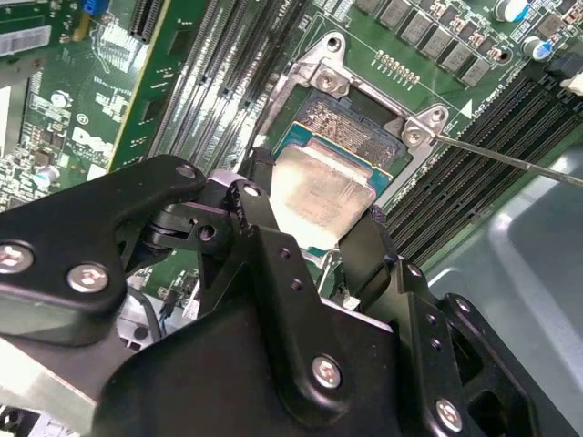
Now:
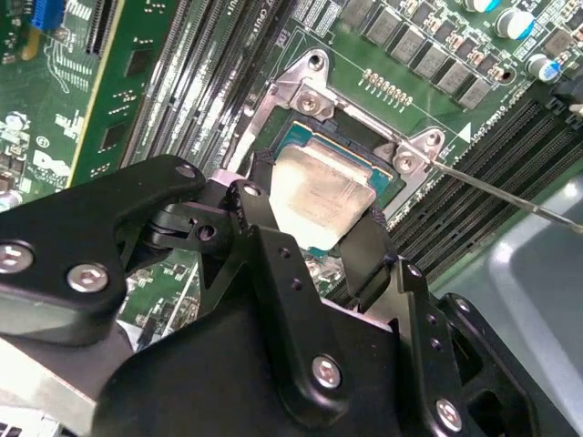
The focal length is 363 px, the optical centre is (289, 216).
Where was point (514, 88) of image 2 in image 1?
[510, 68]
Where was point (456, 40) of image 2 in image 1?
[459, 24]
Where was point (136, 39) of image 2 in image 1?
[179, 20]
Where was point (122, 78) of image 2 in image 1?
[165, 55]
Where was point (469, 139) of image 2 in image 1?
[470, 115]
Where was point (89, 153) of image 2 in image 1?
[132, 124]
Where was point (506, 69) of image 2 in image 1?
[503, 50]
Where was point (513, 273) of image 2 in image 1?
[511, 242]
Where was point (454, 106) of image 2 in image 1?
[456, 84]
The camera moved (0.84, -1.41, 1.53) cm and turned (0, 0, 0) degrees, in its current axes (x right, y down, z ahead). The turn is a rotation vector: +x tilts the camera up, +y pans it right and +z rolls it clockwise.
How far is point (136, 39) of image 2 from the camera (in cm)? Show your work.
Same point in image 1: (179, 20)
Lens distortion: small
With the camera's turn undone = (179, 20) rotated by (0, 0, 0) degrees = (179, 20)
Shift in x = 179 - 136 = 43 px
Pixels from centre = 179 - 289 = -110 px
Depth = (focal length * move right - pixels from centre * move ahead) / shift = (363 * 0.84 - (-110) * 1.53) / 43 = (304.92 - (-168.3)) / 43 = 473.22 / 43 = 11.0 cm
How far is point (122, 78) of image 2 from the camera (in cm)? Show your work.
Same point in image 1: (165, 55)
Lens distortion: small
With the camera's turn undone = (165, 55) rotated by (0, 0, 0) degrees = (165, 55)
Shift in x = 165 - 122 = 43 px
Pixels from centre = 165 - 289 = -124 px
Depth = (focal length * move right - pixels from centre * move ahead) / shift = (363 * 0.84 - (-124) * 1.53) / 43 = (304.92 - (-189.72)) / 43 = 494.64 / 43 = 11.5 cm
